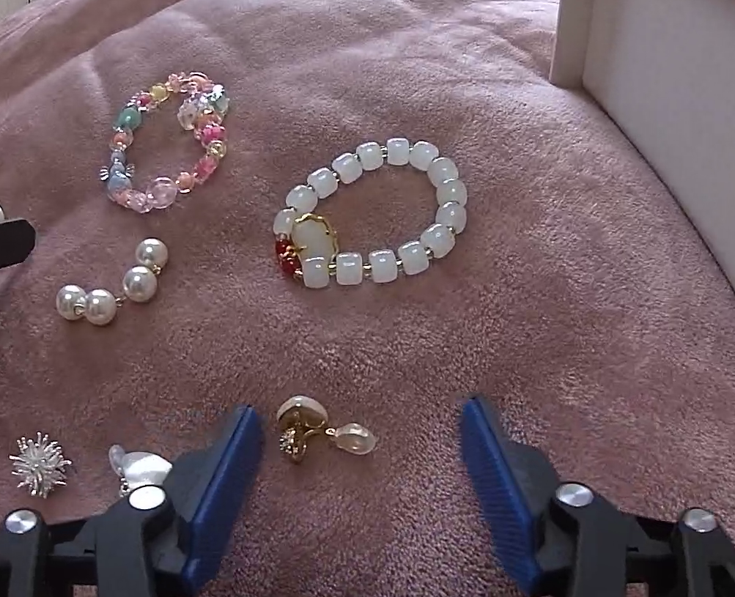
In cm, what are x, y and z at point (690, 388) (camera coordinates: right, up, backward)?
(9.5, -2.7, -10.6)

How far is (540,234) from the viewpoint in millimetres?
141

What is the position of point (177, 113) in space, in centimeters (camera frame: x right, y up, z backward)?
(-8.8, 8.6, -18.3)

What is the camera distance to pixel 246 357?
0.126m

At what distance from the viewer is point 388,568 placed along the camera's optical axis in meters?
0.093

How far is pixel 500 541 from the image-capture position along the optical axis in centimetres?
7.6

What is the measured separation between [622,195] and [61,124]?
10.38 inches

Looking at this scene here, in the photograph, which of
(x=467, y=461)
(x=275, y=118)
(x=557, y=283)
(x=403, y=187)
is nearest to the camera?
(x=467, y=461)

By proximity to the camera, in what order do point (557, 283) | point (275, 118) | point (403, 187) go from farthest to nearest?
point (275, 118) → point (403, 187) → point (557, 283)

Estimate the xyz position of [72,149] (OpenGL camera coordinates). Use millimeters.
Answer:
(-141, 71, -173)

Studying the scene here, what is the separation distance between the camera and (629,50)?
15.3cm

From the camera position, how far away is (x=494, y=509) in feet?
0.270

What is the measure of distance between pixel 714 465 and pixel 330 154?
0.168 meters

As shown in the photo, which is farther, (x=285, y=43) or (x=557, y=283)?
(x=285, y=43)

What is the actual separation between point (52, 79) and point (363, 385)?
28.1 centimetres

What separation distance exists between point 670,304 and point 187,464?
0.480 ft

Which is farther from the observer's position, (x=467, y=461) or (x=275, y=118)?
(x=275, y=118)

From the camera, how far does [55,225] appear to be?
15.4cm

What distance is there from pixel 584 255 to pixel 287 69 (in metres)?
0.161

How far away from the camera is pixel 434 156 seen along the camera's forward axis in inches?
6.28

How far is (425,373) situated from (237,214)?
86 millimetres

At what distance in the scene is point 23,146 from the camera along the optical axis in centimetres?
17.5

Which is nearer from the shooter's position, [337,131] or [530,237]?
[530,237]
